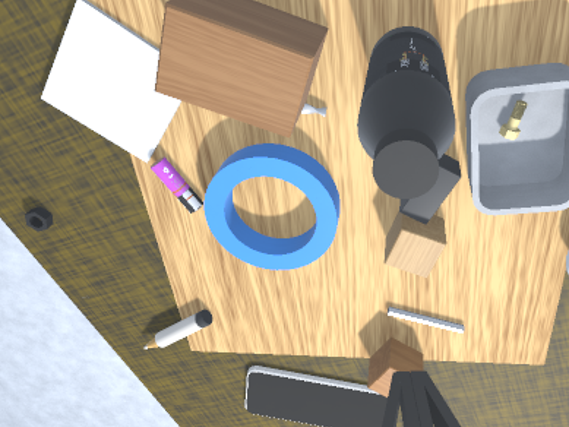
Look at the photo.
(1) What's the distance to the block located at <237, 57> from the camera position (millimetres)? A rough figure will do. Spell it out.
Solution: Three hundred ten millimetres.
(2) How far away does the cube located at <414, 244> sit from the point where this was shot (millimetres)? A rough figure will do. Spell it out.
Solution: Three hundred ninety-six millimetres.
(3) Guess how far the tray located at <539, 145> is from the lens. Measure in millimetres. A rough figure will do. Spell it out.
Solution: Three hundred sixty-seven millimetres.
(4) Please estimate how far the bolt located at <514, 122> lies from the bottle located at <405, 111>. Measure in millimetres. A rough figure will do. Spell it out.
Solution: One hundred fifty millimetres.
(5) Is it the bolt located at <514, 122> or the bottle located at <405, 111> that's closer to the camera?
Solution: The bottle.
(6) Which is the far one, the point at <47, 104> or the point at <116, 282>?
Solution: The point at <116, 282>.
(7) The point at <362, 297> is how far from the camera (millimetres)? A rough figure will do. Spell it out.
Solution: Four hundred eighty-four millimetres.
